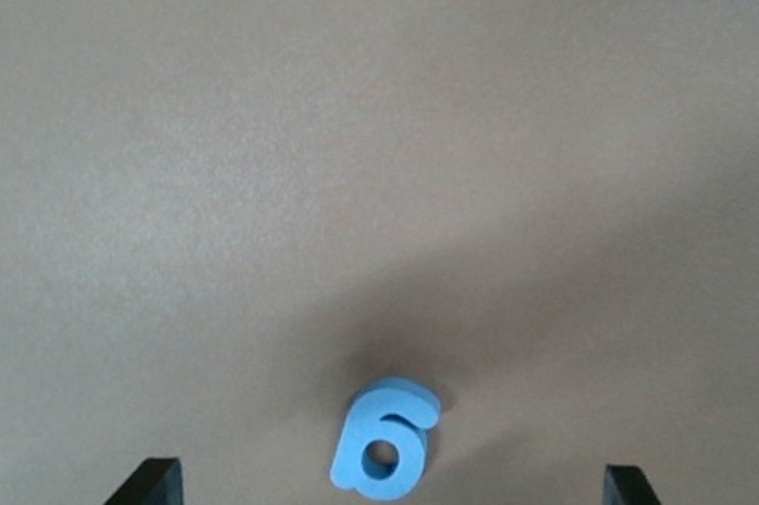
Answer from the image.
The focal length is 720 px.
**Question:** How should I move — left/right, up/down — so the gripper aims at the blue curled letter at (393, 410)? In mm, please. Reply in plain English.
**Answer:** Move 2mm to the left and 12mm up.

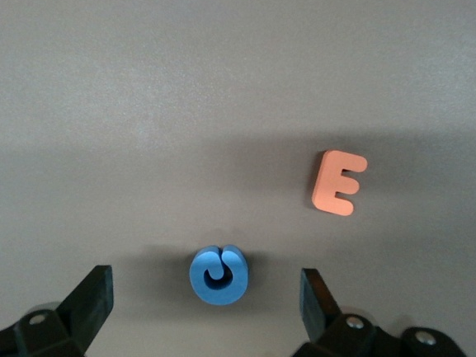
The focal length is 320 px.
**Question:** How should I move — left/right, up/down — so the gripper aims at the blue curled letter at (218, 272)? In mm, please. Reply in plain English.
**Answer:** Move 6mm to the right and 2mm up.

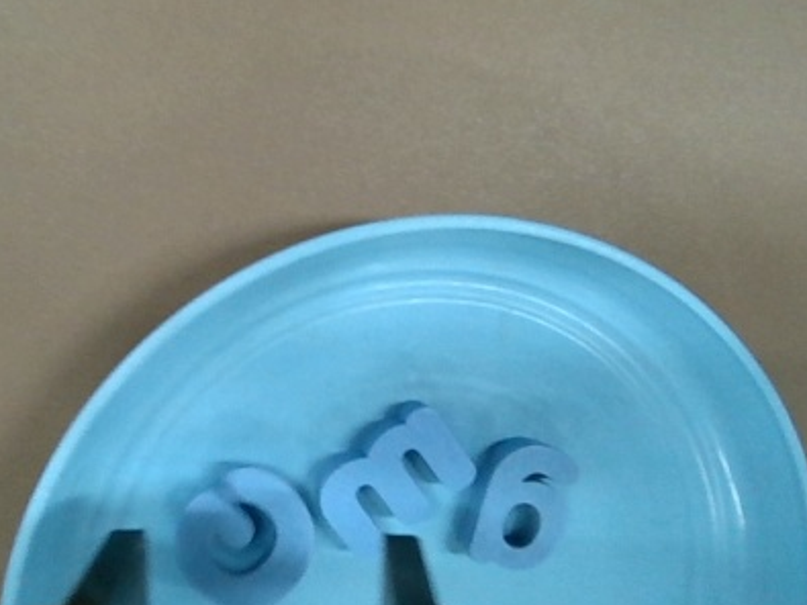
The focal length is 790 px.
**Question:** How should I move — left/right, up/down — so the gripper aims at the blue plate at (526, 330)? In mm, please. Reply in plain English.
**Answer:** Move 62mm to the right and 52mm up.

